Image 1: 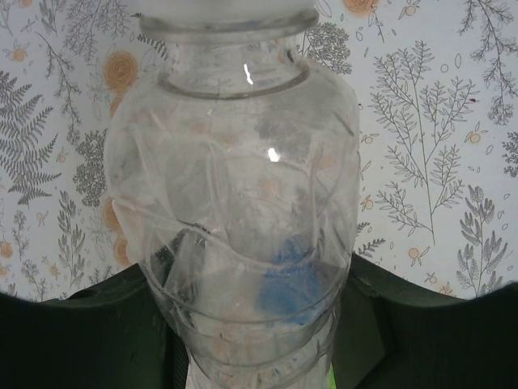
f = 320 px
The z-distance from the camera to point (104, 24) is 32.3 cm.
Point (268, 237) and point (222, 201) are 6.1 cm apart.
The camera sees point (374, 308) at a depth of 6.8 cm.
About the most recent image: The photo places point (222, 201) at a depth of 33.2 cm.
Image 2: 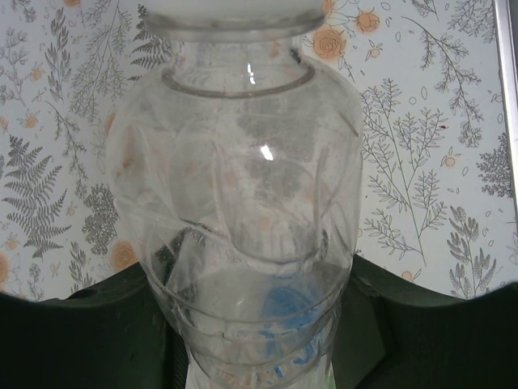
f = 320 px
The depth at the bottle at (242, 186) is 33.5 cm.
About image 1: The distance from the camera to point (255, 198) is 32.5 cm.
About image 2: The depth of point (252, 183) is 33.2 cm.
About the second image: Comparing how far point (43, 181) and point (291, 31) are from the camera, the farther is point (43, 181).
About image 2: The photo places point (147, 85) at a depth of 34.7 cm.
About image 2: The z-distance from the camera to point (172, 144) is 34.9 cm.
